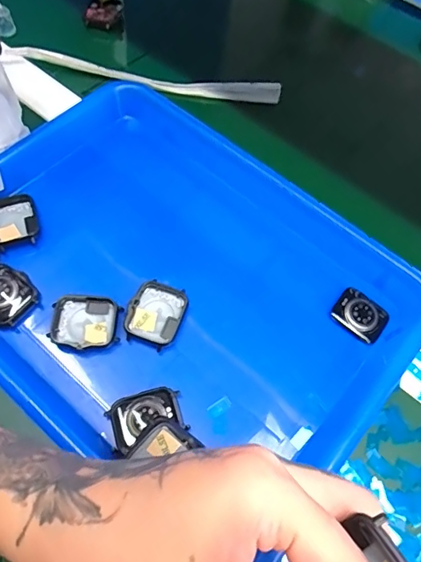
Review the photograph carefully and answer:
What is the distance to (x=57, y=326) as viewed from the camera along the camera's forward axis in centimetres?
31.1

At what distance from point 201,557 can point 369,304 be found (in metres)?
0.235

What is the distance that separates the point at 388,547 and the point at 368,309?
0.198 m

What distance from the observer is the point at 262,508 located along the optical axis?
14.1cm

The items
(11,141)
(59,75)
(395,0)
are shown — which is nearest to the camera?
(11,141)

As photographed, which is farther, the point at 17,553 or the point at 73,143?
the point at 73,143

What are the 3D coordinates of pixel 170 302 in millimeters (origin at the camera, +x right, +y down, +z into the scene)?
(-29, 16, 326)

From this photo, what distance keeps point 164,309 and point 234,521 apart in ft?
0.647

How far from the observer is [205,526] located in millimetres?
140

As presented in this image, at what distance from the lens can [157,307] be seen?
327 millimetres

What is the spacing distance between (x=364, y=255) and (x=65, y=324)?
0.224 m

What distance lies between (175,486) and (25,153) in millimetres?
308

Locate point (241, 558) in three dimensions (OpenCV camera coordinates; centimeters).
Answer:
(1.0, 8.9, 14.3)

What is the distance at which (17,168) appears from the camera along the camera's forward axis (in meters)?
0.361

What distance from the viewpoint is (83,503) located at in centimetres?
15.3

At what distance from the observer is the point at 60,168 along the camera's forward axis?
1.246ft

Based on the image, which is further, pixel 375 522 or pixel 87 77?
pixel 87 77

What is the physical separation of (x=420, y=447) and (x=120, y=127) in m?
0.348

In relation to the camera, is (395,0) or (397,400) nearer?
(397,400)

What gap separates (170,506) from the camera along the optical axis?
0.144 metres

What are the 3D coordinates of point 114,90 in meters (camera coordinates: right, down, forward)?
(-0.084, -0.167, 0.391)

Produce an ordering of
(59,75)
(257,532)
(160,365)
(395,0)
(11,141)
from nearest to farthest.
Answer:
(257,532) < (160,365) < (11,141) < (59,75) < (395,0)

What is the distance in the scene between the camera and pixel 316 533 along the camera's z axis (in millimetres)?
142
